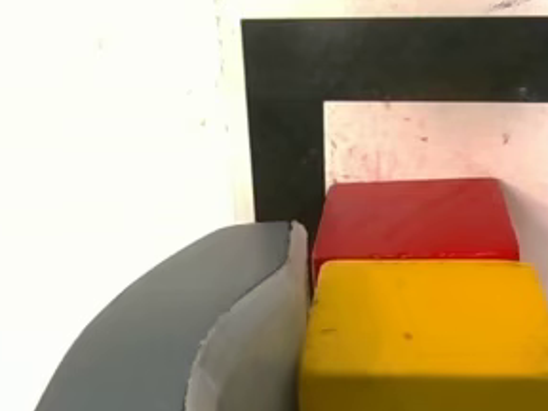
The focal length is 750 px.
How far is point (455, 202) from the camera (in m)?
0.162
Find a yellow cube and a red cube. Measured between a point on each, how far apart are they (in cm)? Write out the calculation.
Yellow cube: pixel (434, 385), depth ≈ 10.7 cm
Red cube: pixel (417, 217), depth ≈ 15.6 cm
Offset across the image ≈ 3.0 cm
Depth offset = 15.6 - 10.7 = 4.9 cm
Distance = √(offset across the image² + depth offset²) = √(3.0² + 4.9²) = 5.7 cm
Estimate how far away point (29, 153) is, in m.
0.188
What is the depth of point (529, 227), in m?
0.179
